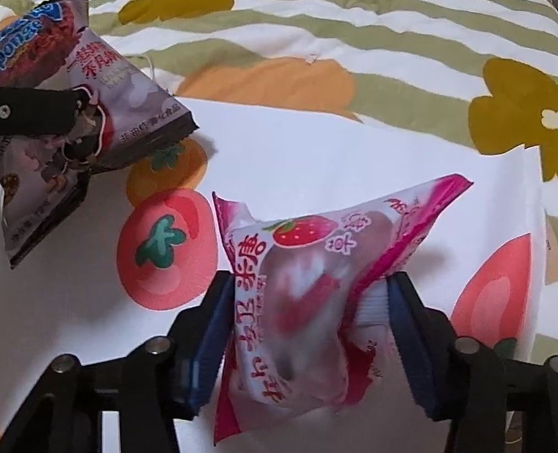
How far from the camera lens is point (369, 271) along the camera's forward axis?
3.89 inches

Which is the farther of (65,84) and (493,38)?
(493,38)

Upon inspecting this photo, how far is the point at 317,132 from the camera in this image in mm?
176

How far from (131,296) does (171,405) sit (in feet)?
0.327

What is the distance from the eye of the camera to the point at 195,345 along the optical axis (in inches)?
3.22

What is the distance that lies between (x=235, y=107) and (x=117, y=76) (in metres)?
0.079

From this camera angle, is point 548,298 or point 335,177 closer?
point 335,177

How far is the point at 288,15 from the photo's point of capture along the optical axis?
49.5 cm

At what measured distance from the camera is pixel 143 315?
151 mm

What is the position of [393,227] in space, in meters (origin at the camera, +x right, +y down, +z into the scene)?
(0.035, 0.001, 0.099)

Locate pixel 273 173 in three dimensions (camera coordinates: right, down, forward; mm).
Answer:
(-3, -27, 170)

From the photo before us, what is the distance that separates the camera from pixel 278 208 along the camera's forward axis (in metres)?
0.163

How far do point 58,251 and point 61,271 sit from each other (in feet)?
0.043

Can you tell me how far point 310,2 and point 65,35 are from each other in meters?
0.532

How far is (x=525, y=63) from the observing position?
400mm

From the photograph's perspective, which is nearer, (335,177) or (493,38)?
(335,177)

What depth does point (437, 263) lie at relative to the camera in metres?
0.144
